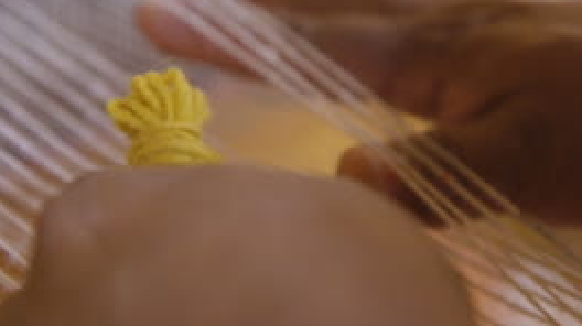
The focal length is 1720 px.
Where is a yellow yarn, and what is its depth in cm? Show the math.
Location: (164, 120)
Edge pixels: (133, 80), (203, 164)
Size in the image = sqrt((203 - 133)**2 + (164 - 80)**2) = 109 px
Real size ~ 2.8 cm
Depth = focal length * real size / size in the image = 1720 * 2.8 / 109 = 44.2 cm
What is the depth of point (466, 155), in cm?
55.3
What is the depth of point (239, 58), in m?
0.600
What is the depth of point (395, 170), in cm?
53.1
